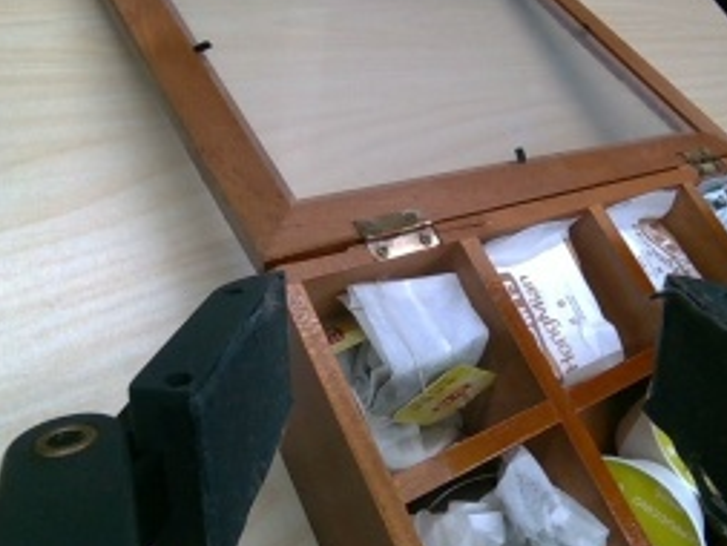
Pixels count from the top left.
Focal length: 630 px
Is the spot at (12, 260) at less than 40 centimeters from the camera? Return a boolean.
True
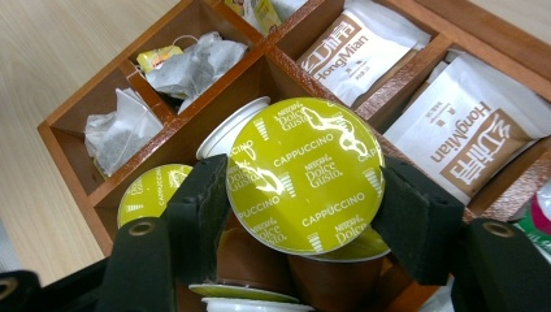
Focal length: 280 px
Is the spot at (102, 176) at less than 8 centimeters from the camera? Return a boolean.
False
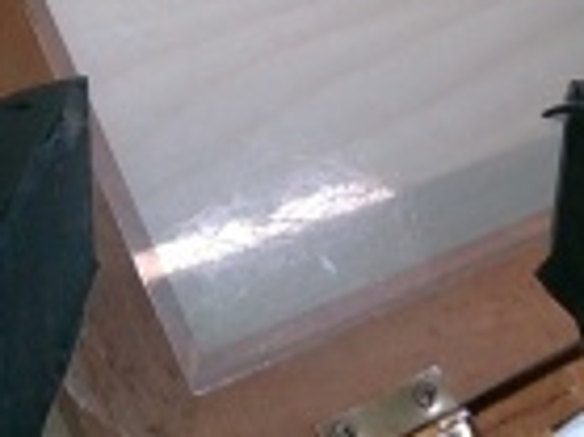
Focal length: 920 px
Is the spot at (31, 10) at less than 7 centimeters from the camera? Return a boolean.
False
